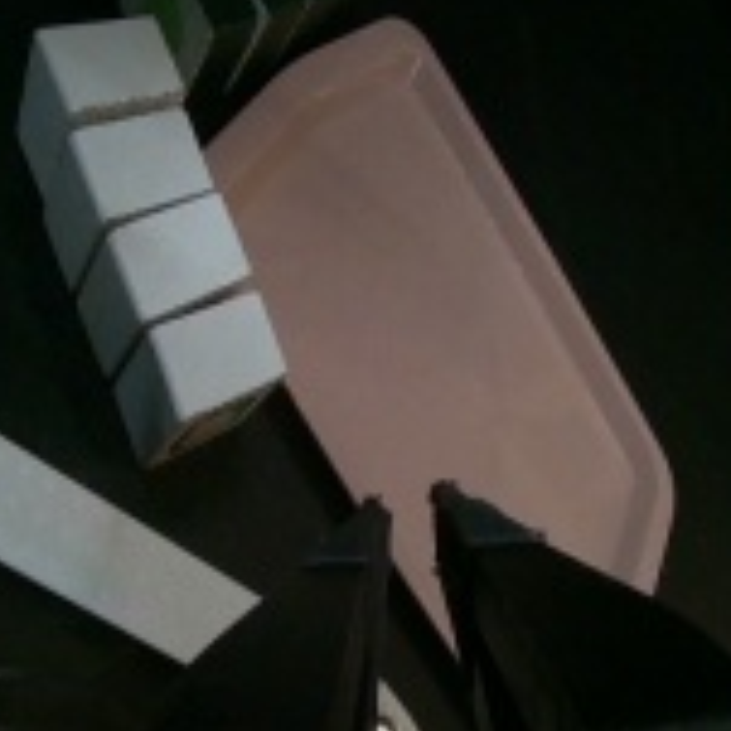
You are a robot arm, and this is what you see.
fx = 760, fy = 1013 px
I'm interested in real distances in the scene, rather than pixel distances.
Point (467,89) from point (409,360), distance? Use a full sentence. Going straight from point (467,89) to point (409,360) covers 4.5 inches.
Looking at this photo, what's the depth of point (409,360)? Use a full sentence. Along the camera's viewing axis, point (409,360) is 11.2 inches out.
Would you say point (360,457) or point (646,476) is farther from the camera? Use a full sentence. Of point (360,457) and point (646,476), the more distant from the viewpoint is point (646,476).
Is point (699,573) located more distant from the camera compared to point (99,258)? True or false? true
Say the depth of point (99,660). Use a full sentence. The z-distance from the camera to point (99,660) is 7.2 inches.
